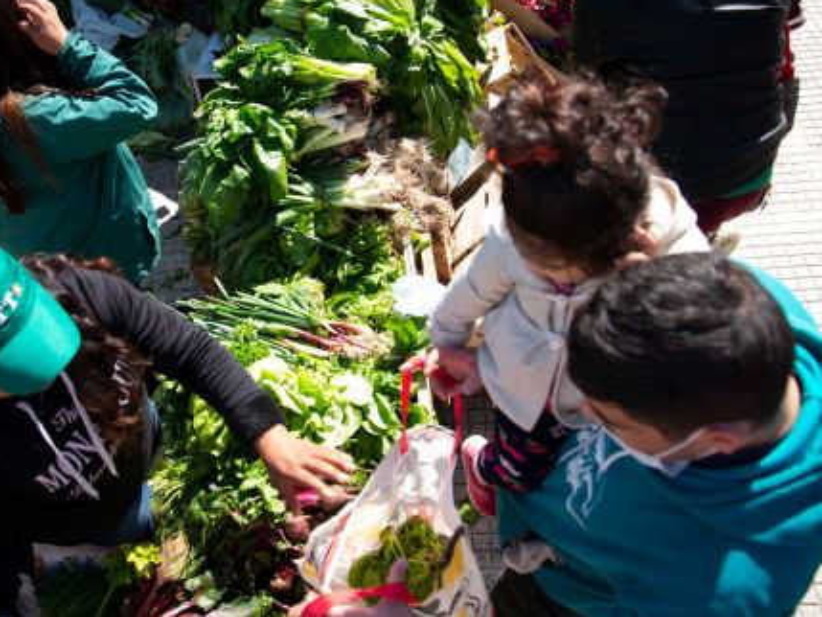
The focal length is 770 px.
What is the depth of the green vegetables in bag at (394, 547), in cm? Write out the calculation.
Endpoints: (351, 563), (441, 581)
Physical size ≈ 24.4 cm
Size in pixels = √((441 − 351)² + (581 − 563)²) = 92 px
Distance = focal length × physical size ÷ size in pixels = 770 × 24.4 ÷ 92 = 204.2 cm
